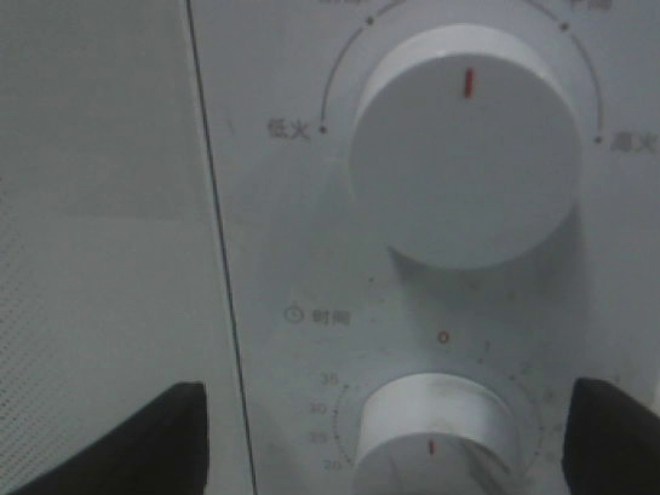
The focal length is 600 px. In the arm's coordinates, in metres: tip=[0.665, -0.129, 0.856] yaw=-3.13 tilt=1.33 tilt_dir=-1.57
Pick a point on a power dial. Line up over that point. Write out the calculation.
Power dial: pixel (466, 159)
Going straight down, the gripper lands at: (388, 424)
Error right in the image ≈ 0.008 m
Error up in the image ≈ 0.003 m
Image right, in the arm's axes = (cos(yaw), sin(yaw)) = (cos(-3.13), sin(-3.13)) = (-1.000, -0.012)
Image up, in the arm's axes = (-sin(yaw), cos(yaw)) = (0.012, -1.000)
Move = error right × image right + error up × image up = 0.008 × (-1.000, -0.012) + 0.003 × (0.012, -1.000) = (-0.008, -0.003) m
Goal = tip + move = (0.665, -0.129) + (-0.008, -0.003) = (0.657, -0.132) m
Length of the move = √((-0.008)² + (-0.003)²) = 0.009 m
Lined up to begin with (within 0.02 m)? 0.009 < 0.02, so yes
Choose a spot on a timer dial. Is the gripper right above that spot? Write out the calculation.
Timer dial: pixel (430, 454)
Going straight down, the gripper lands at: (388, 424)
Error right in the image ≈ 0.009 m
Error up in the image ≈ -0.001 m
Image right, in the arm's axes = (cos(yaw), sin(yaw)) = (cos(-3.13), sin(-3.13)) = (-1.000, -0.012)
Image up, in the arm's axes = (-sin(yaw), cos(yaw)) = (0.012, -1.000)
Move = error right × image right + error up × image up = 0.009 × (-1.000, -0.012) + (-0.001) × (0.012, -1.000) = (-0.009, 0.001) m
Goal = tip + move = (0.665, -0.129) + (-0.009, 0.001) = (0.656, -0.128) m
Length of the move = √((-0.009)² + 0.001²) = 0.009 m
Lined up (within 0.02 m)? 0.009 < 0.02, so yes
